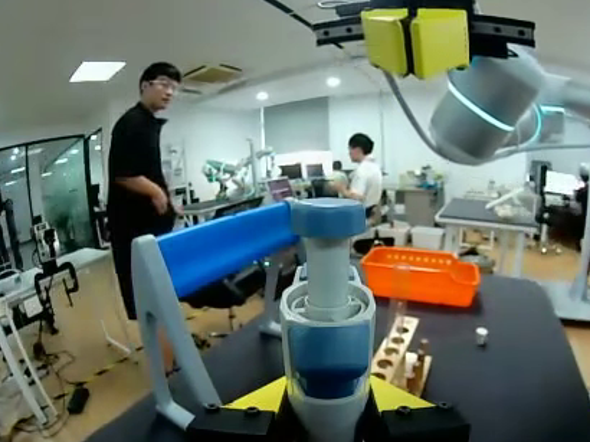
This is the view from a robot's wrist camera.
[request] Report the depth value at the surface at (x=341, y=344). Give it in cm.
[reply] around 8.0 cm
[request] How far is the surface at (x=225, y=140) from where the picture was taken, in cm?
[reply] around 609.1 cm
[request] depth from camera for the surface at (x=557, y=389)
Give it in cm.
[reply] around 29.3 cm
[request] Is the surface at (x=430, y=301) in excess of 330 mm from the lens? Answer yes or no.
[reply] yes
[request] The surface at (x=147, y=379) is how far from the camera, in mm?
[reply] around 1510 mm
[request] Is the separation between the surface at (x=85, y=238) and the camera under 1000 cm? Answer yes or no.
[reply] yes
